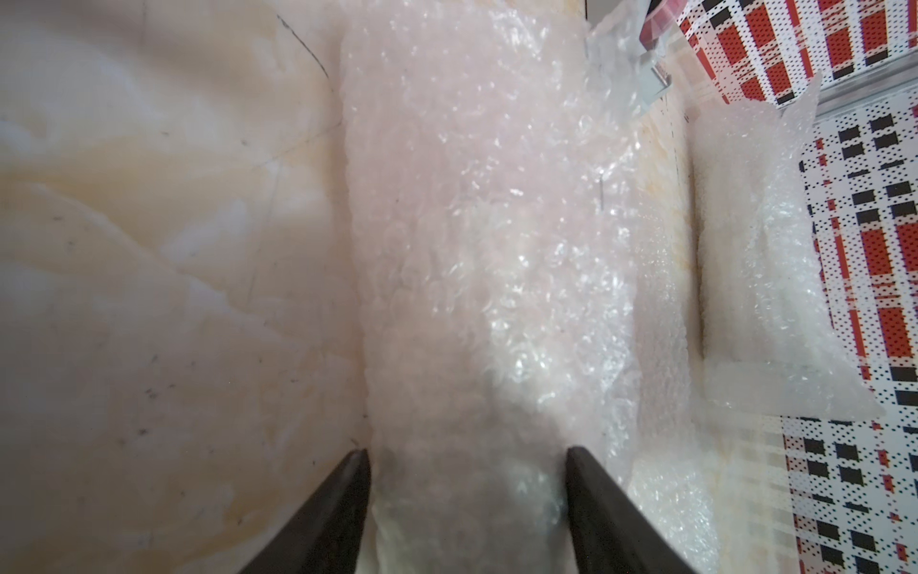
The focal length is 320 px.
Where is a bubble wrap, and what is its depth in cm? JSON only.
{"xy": [779, 365], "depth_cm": 26.9}
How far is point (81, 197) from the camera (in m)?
0.080
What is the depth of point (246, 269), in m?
0.099
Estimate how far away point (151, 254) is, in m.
0.087
